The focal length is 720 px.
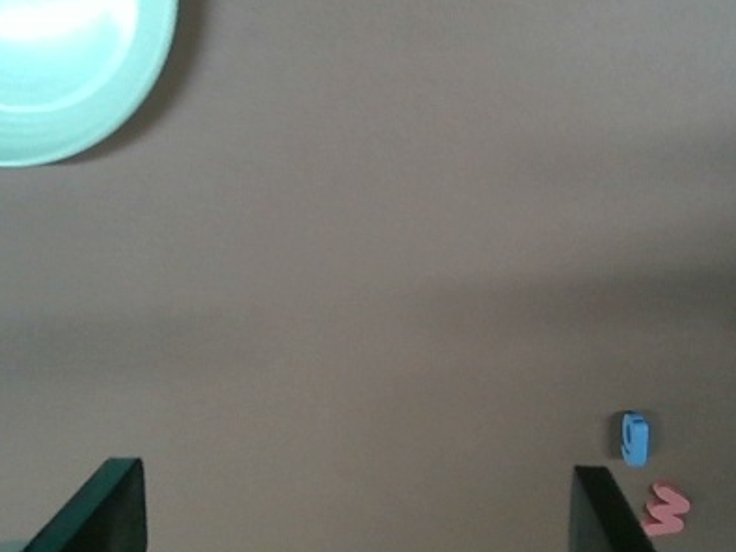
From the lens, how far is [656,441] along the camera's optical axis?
0.461 meters

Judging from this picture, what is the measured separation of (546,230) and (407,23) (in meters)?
0.146

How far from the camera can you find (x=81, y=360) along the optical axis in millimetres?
459

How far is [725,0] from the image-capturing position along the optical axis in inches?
15.28

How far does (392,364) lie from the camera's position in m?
0.453

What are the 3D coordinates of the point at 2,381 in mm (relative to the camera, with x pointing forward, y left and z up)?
(465, 227, -65)

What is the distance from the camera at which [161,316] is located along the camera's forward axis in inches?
17.69

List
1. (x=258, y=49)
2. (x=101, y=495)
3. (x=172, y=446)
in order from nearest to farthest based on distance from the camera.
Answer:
(x=101, y=495) → (x=258, y=49) → (x=172, y=446)

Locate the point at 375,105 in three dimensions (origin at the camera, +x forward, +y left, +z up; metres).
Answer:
(0.411, -0.004, 0.098)

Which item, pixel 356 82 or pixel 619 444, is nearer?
pixel 356 82

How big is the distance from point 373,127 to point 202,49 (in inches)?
4.19

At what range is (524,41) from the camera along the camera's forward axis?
15.68 inches

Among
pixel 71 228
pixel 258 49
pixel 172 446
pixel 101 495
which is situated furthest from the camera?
pixel 172 446

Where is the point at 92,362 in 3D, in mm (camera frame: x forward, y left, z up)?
(459, 170, -53)

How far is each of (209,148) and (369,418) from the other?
19.3 cm

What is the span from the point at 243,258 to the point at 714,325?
0.292 metres

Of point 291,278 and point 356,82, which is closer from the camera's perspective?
point 356,82

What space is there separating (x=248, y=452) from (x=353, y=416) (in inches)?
2.79

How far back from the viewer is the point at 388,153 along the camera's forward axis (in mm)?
418

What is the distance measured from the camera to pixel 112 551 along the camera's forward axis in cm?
14.1

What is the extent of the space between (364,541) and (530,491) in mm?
113

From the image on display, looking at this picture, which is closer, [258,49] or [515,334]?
[258,49]

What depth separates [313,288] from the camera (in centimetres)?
44.1
